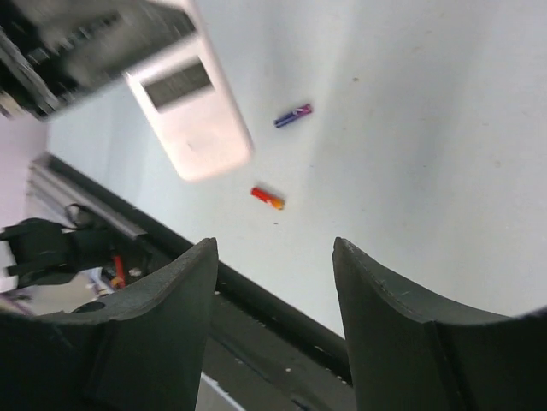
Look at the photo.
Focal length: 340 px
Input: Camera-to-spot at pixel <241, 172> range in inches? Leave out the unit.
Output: 15.9
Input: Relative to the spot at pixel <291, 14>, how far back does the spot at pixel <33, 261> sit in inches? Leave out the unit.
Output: 2.8
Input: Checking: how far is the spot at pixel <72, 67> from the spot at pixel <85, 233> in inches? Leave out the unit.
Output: 15.5
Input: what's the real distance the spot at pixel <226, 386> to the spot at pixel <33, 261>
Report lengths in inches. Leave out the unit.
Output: 11.7
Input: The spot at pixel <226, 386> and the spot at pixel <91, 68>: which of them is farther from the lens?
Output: spot at pixel <226, 386>
